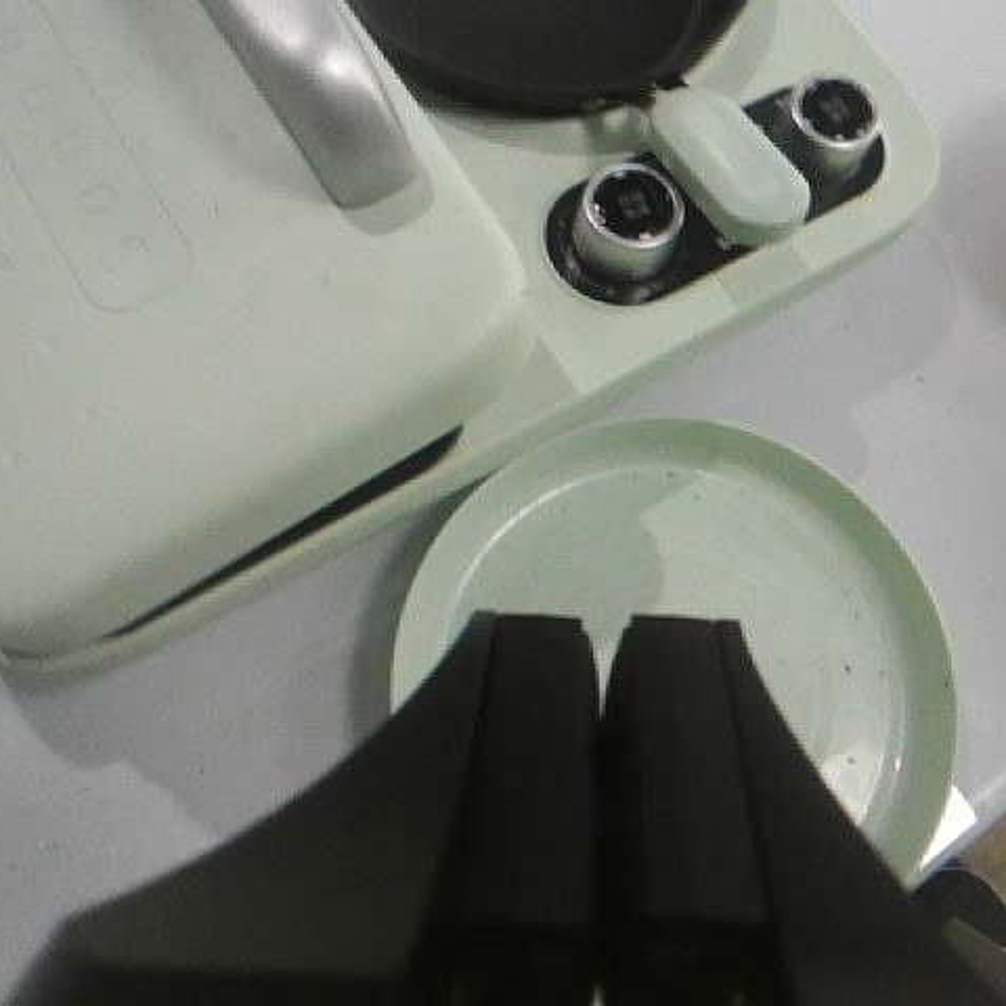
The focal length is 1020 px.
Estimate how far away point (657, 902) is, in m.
0.071
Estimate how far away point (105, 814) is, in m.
0.309
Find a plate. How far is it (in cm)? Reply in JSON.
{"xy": [701, 518], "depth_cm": 36.7}
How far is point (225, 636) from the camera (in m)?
0.333
